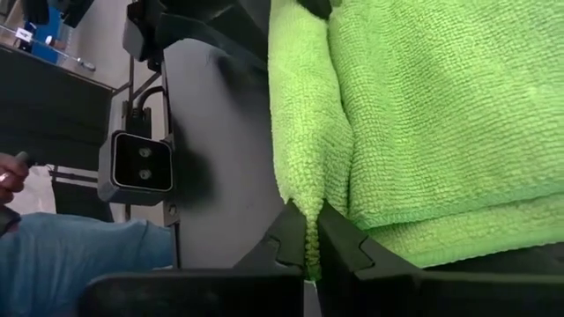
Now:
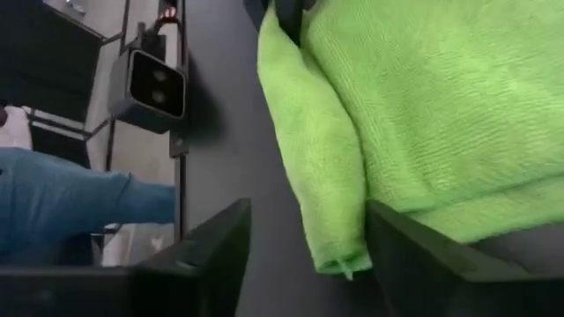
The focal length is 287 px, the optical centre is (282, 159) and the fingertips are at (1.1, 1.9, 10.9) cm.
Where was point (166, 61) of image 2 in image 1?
[152, 135]
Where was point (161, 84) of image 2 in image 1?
[147, 161]
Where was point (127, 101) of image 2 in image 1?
[112, 187]
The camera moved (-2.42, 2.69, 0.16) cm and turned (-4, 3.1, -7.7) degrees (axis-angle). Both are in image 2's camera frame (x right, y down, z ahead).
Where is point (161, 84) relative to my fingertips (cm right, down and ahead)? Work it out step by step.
Match in image 1: (147, 161)
Lens distortion: small
Without the rotation = (147, 161) rotated by (4, -3.1, 7.7) degrees = (129, 121)
Disparity in y = 121 - 84 = 37 px
Pixels from centre = 121 - 159 = -38 px
Depth = (focal length * move down - pixels from centre * move ahead) / disparity = (287 * 2.69 - (-38) * 0.16) / 37 = (772.03 - (-6.08)) / 37 = 778.11 / 37 = 21.0 cm
Right of the camera = (x - centre x) * depth / focal length = (161 - 282) * 21.0 / 287 = -8.9 cm
Down from the camera = (y - centre y) * depth / focal length = (84 - 159) * 21.0 / 287 = -5.5 cm
Offset = (right, down, depth) - fingertips = (-8.9, -5.5, 21.0) - (1.1, 1.9, 10.9) = (-10.0, -7.4, 10.1) cm
Would closing now pinch that exact spot? no
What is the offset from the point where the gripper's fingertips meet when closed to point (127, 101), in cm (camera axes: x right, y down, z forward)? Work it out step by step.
Match in image 1: (112, 187)
Lens distortion: small
Without the rotation = (112, 187) rotated by (4, -3.1, 7.7) degrees = (90, 143)
Disparity in y = 143 - 101 = 42 px
Pixels from centre = 143 - 159 = -16 px
Depth = (focal length * move down - pixels from centre * move ahead) / disparity = (287 * 2.69 - (-16) * 0.16) / 42 = (772.03 - (-2.56)) / 42 = 774.59 / 42 = 18.4 cm
Right of the camera = (x - centre x) * depth / focal length = (127 - 282) * 18.4 / 287 = -9.9 cm
Down from the camera = (y - centre y) * depth / focal length = (101 - 159) * 18.4 / 287 = -3.7 cm
Offset = (right, down, depth) - fingertips = (-9.9, -3.7, 18.4) - (1.1, 1.9, 10.9) = (-11.0, -5.6, 7.5) cm
Would closing now pinch that exact spot? no
